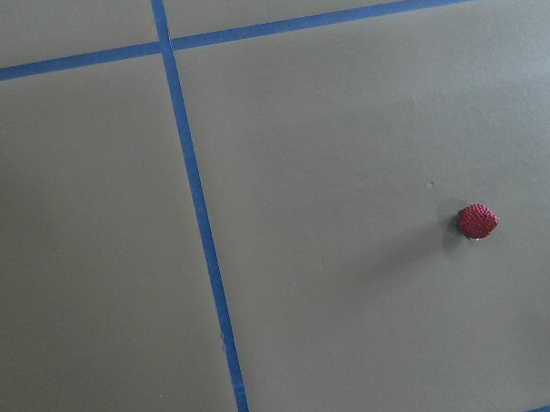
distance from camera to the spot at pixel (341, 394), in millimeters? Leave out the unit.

375

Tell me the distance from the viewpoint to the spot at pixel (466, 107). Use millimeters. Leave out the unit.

375

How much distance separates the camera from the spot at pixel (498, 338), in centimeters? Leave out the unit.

38.5

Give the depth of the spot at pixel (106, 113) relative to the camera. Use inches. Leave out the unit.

13.7

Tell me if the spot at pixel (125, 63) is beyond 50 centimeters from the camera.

no

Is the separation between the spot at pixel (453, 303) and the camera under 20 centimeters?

no

